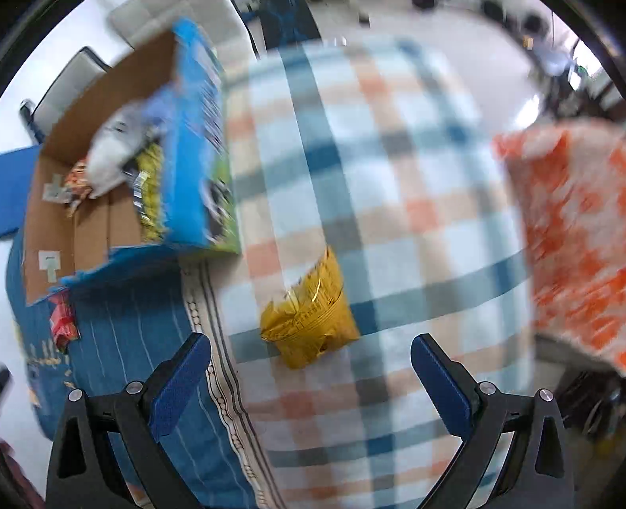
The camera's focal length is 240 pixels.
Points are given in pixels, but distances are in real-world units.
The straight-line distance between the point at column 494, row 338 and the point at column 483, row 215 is 11.8 centimetres.
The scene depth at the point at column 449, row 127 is 20.2 centimetres.
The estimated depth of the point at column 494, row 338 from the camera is 17.6 centimetres.
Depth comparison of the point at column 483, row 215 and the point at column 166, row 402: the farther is the point at column 483, row 215.
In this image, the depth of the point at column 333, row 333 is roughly 17.8 centimetres.
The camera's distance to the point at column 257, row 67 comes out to 23.3 centimetres.
